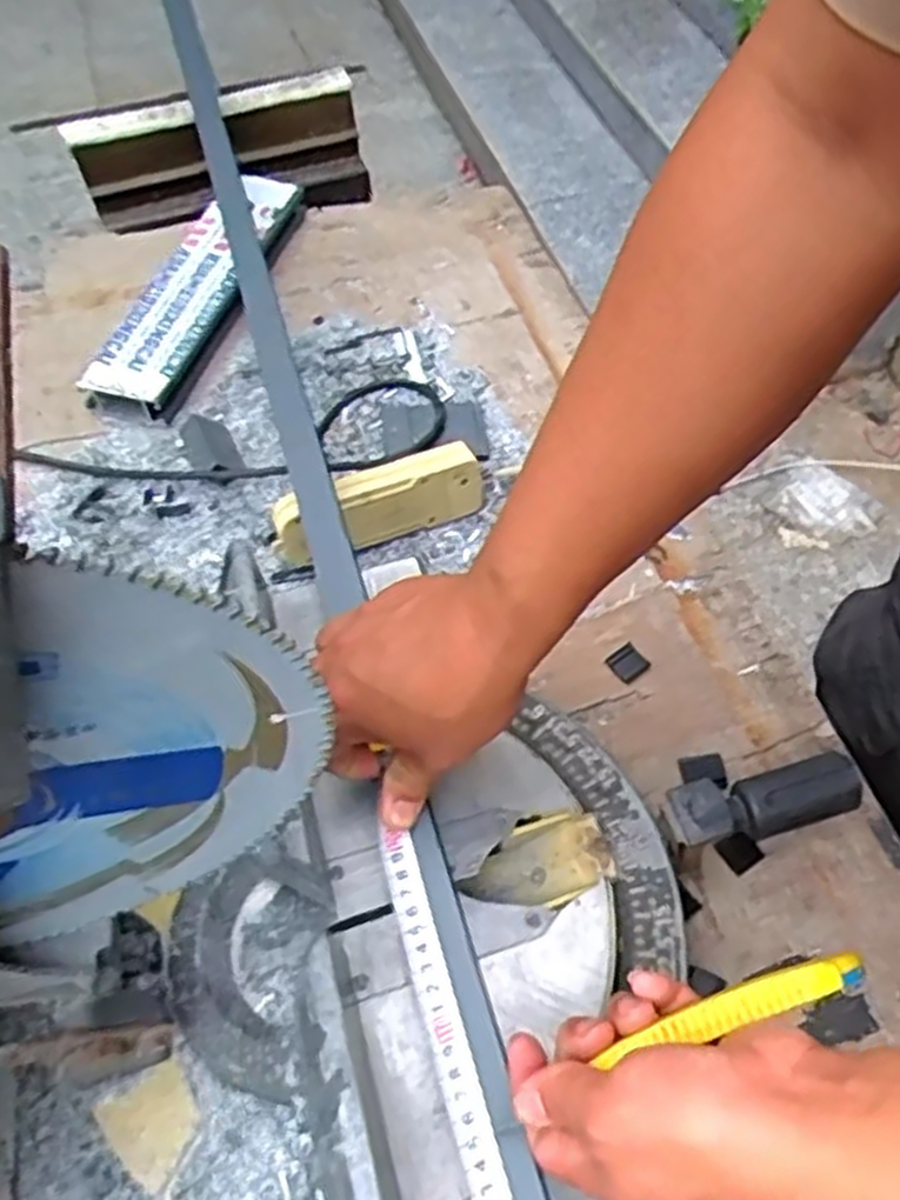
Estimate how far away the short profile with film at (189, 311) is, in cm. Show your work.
Edges: (271, 178), (107, 413)
Actual span ≈ 28.6 cm
Apparent span = √((271 - 107)² + (413 - 178)²) = 287 px
Focal length ≈ 920 px
Depth = focal length × actual span / apparent span = 920 × 28.6 / 287 = 91.7 cm
